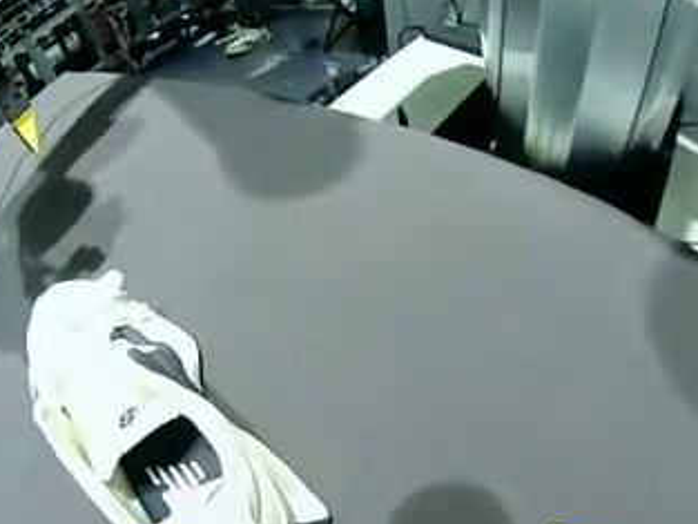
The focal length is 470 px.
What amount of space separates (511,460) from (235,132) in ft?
1.400

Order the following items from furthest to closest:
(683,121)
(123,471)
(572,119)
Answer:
1. (683,121)
2. (572,119)
3. (123,471)

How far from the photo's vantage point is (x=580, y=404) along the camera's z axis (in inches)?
10.39

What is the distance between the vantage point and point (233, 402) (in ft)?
0.990

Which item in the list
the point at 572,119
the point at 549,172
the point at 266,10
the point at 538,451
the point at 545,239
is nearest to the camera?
the point at 538,451

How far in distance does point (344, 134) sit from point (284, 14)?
2.700m

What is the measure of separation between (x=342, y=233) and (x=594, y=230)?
8.10 inches

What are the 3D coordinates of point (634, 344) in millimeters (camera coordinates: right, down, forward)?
(199, 50, 283)

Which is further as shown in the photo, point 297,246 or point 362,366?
point 297,246

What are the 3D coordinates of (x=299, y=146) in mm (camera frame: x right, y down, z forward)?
(-50, -118, 465)

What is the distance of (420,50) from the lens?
101.2 cm

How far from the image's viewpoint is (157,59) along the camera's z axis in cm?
255.5

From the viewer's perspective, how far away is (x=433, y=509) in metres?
0.239

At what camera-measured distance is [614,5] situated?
0.475m

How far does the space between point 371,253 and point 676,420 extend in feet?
0.832

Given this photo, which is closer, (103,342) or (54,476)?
(103,342)

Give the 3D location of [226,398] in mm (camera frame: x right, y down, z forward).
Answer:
(-85, 89, 305)

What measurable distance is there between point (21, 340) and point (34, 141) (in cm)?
19.0

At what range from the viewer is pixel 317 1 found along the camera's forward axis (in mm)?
2773

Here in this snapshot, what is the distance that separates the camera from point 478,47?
98.3cm

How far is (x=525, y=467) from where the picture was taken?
24.5 centimetres

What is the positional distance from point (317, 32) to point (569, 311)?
2484mm

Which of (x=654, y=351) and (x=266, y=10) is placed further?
(x=266, y=10)
